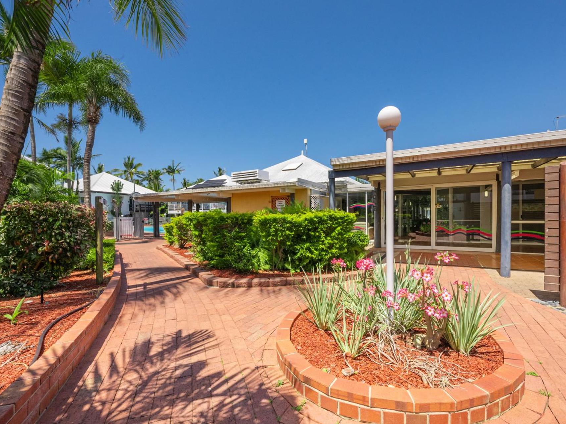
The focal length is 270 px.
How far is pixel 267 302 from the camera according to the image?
449 cm

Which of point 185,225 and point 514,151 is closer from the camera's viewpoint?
point 514,151

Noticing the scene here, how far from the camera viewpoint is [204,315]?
13.3ft

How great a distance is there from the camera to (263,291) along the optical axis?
16.9 feet

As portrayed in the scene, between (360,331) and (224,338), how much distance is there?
1.71m

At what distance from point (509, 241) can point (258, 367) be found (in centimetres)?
629

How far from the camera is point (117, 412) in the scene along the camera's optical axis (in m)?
2.09

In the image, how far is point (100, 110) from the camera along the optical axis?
12326 mm

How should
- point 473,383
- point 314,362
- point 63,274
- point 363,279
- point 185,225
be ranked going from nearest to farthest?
point 473,383, point 314,362, point 363,279, point 63,274, point 185,225

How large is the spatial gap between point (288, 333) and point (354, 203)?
11.4 metres

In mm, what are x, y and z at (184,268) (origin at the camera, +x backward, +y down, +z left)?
(-7614, 1578, 2719)

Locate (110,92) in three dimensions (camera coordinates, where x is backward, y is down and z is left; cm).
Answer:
(-1181, -506, 730)

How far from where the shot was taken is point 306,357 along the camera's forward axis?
246cm

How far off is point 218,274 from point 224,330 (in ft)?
8.70

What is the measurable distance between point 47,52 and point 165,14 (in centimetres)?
538

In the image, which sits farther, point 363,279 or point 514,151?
point 514,151

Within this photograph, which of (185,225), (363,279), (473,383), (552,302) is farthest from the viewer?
(185,225)

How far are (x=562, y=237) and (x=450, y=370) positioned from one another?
374cm

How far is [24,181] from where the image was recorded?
6.54 meters

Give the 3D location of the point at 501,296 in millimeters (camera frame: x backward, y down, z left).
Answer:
(-4570, 1483, -3828)

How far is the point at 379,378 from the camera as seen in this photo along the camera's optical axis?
2090 millimetres

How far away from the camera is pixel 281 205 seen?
11944 millimetres

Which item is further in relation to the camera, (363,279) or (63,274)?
(63,274)
